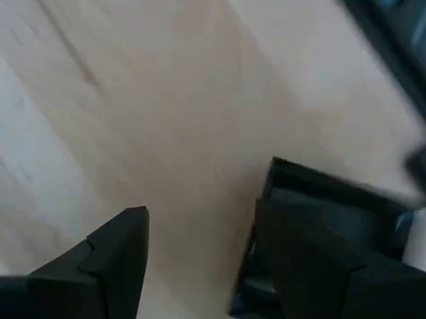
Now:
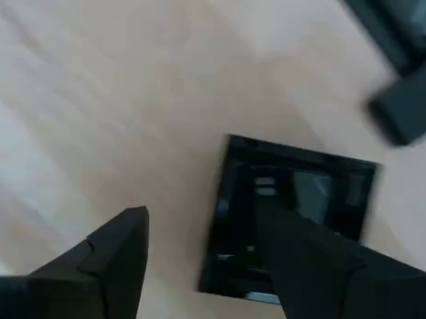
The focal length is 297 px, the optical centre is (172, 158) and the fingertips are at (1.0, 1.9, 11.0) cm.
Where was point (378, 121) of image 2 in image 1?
[415, 177]
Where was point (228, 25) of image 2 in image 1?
[278, 76]
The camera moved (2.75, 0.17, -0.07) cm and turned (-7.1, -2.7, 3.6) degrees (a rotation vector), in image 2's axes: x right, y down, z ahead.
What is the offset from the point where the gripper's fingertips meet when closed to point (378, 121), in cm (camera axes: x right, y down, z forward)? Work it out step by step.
Match in image 1: (415, 177)
Lens distortion: small
Without the rotation = (415, 177) rotated by (7.1, 2.7, -3.6) degrees = (440, 124)
Disparity in x = 440 − 378 = 62 px
Pixels from centre = 440 − 172 = 268 px
Depth = (focal length × move right − pixels from centre × move ahead) ÷ disparity = (297 × 2.75 − 268 × (-0.07)) ÷ 62 = (816.75 − (-18.76)) ÷ 62 = 835.51 ÷ 62 = 13.5 cm
Right of the camera = (x − centre x) × depth ÷ focal length = (378 − 172) × 13.5 ÷ 297 = 9.4 cm
Down from the camera = (y − centre y) × depth ÷ focal length = (121 − 158) × 13.5 ÷ 297 = -1.7 cm
Offset = (right, down, depth) − fingertips = (9.4, -1.7, 13.5) − (1.0, 1.9, 11.0) = (8.4, -3.6, 2.5) cm
Between the fingers? no
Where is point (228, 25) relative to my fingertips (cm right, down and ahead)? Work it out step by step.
Match in image 1: (278, 76)
Lens distortion: small
Without the rotation = (278, 76) rotated by (7.1, 2.7, -3.6) degrees = (292, 25)
Disparity in x = 292 − 228 = 64 px
Pixels from centre = 292 − 172 = 120 px
Depth = (focal length × move right − pixels from centre × move ahead) ÷ disparity = (297 × 2.75 − 120 × (-0.07)) ÷ 64 = (816.75 − (-8.4)) ÷ 64 = 825.15 ÷ 64 = 12.9 cm
Right of the camera = (x − centre x) × depth ÷ focal length = (228 − 172) × 12.9 ÷ 297 = 2.4 cm
Down from the camera = (y − centre y) × depth ÷ focal length = (25 − 158) × 12.9 ÷ 297 = -5.8 cm
Offset = (right, down, depth) − fingertips = (2.4, -5.8, 12.9) − (1.0, 1.9, 11.0) = (1.4, -7.7, 1.9) cm
Between the fingers? no
